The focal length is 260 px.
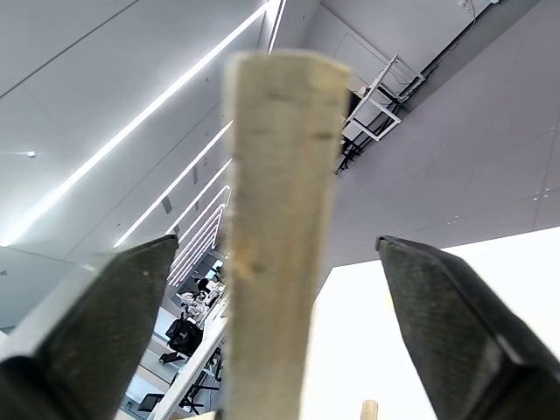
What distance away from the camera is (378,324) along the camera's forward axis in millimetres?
450

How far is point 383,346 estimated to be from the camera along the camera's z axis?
40.9cm

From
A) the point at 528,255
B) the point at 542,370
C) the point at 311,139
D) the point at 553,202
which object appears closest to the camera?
the point at 542,370

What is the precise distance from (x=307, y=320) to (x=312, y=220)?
0.030 meters

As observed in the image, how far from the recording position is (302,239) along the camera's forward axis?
0.247ft

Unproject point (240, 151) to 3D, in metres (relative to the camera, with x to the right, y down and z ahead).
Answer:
(-0.010, -0.020, 0.071)

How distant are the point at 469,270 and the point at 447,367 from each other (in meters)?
0.024

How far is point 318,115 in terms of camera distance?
0.238 feet

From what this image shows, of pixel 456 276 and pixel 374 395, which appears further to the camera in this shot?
pixel 374 395

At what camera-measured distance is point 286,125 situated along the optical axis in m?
0.072

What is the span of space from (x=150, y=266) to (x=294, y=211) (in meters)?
0.047

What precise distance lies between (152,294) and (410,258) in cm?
7.9

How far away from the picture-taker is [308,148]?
7.4cm

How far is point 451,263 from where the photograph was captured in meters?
0.067

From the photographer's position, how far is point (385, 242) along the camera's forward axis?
96mm

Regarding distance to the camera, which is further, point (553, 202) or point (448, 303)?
point (553, 202)

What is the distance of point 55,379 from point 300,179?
70mm

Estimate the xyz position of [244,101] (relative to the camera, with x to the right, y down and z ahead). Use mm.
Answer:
(-9, -33, 70)

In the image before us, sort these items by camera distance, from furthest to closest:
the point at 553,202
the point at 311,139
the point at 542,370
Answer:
the point at 553,202, the point at 311,139, the point at 542,370

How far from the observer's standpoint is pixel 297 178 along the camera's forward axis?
7.4 cm

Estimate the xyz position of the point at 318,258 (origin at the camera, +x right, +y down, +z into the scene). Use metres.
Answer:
(0.011, 0.010, 0.076)

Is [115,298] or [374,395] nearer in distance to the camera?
[115,298]

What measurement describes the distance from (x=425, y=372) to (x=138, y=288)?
3.27 inches
